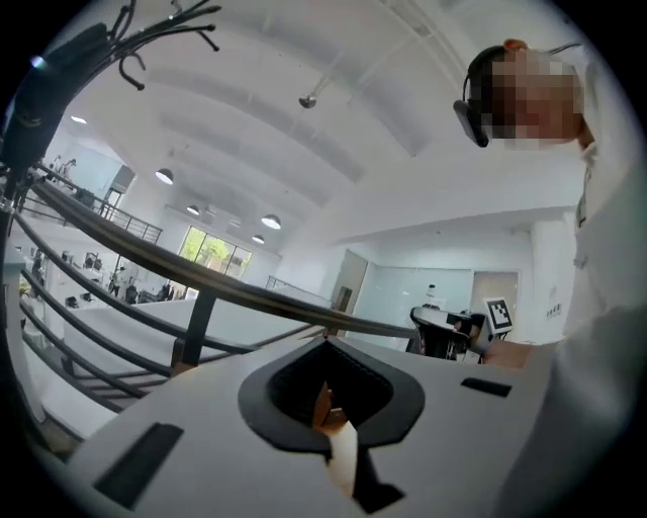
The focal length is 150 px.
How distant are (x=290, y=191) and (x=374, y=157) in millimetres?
2554

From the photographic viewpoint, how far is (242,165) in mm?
3589

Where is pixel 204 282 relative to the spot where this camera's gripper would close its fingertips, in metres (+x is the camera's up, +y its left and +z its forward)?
(-0.021, 0.384, 0.301)

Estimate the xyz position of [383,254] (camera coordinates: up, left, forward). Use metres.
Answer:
(0.148, -1.773, 4.317)

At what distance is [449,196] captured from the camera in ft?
4.50

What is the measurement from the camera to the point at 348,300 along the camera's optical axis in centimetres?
250.5

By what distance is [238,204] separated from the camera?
539.6cm

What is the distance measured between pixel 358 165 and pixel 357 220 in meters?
1.30

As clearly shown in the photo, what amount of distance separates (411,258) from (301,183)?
3525mm

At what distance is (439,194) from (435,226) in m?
0.40

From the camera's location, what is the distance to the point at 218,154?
3.25 meters

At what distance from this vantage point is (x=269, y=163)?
3419 millimetres

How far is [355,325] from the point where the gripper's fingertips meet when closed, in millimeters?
697

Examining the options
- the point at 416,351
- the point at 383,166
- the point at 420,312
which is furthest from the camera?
the point at 383,166

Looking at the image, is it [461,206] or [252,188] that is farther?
[252,188]

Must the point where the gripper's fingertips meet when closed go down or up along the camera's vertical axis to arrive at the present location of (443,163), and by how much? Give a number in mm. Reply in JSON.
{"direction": "up", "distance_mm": 1335}

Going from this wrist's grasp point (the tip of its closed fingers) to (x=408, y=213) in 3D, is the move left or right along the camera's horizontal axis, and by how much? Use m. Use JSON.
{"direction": "right", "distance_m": 1.122}

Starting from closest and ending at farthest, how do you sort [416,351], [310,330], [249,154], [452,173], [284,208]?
[416,351] < [452,173] < [310,330] < [249,154] < [284,208]

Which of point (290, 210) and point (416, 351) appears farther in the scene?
point (290, 210)

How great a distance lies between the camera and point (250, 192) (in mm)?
4623

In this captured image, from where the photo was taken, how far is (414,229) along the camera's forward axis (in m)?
1.78

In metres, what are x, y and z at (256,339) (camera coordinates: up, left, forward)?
(-1.103, 0.924, 1.865)

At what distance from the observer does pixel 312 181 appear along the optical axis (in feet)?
12.20

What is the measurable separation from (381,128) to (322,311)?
2.96m

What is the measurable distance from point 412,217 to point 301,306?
6.039ft

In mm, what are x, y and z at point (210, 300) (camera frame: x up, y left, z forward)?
(-136, 368, 424)

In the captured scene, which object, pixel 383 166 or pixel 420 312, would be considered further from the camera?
pixel 383 166
